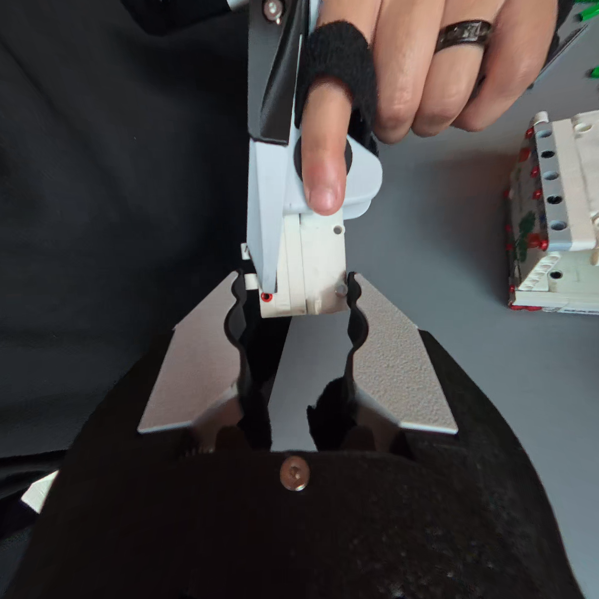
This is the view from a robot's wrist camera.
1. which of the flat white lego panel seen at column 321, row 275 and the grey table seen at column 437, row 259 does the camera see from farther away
It's the grey table.
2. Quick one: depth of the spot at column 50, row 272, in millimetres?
Around 167 millimetres.
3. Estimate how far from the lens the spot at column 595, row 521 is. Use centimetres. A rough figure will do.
The camera is 13 centimetres from the spot at column 595, row 521.
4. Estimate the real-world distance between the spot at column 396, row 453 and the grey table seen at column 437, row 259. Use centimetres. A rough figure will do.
It's about 18 centimetres.
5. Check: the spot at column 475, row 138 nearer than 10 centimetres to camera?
no
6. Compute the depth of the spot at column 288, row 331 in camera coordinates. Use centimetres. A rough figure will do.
The camera is 24 centimetres from the spot at column 288, row 331.
